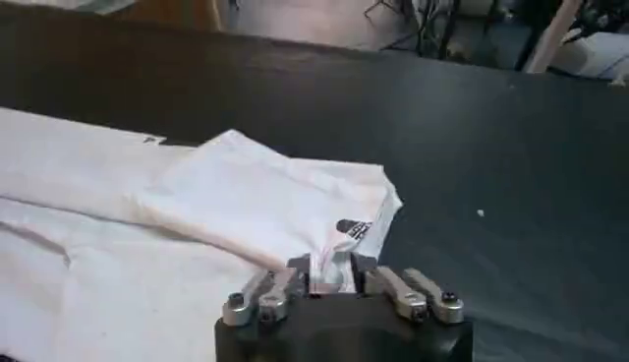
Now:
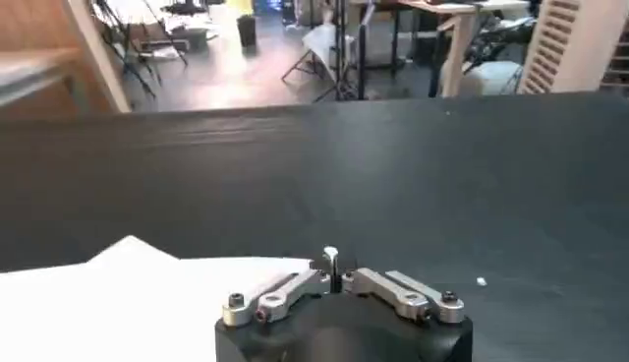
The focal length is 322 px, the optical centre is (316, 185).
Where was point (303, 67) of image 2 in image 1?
[390, 3]
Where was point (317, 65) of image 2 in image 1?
[406, 3]
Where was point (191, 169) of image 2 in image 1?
[289, 93]
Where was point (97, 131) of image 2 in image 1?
[217, 46]
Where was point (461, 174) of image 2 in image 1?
[501, 142]
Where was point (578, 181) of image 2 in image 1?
[598, 169]
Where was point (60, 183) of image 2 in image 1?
[196, 84]
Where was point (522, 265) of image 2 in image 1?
[517, 213]
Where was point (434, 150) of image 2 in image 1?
[487, 118]
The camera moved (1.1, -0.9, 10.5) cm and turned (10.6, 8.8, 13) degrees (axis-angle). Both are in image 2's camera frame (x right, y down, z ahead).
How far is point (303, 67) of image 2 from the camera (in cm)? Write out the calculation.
Same point in image 1: (390, 3)
Lens distortion: small
Corrected for the turn = (390, 3) rotated by (-10.6, -8.8, -13) degrees = (304, 71)
Disparity in y = 71 − 67 = 4 px, too small to triangulate
Estimated depth ≈ 377.0 cm
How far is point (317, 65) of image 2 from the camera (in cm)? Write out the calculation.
Same point in image 1: (406, 3)
Lens distortion: small
Corrected for the turn = (406, 3) rotated by (-10.6, -8.8, -13) degrees = (318, 69)
Disparity in y = 69 − 65 = 4 px, too small to triangulate
Estimated depth ≈ 358.2 cm
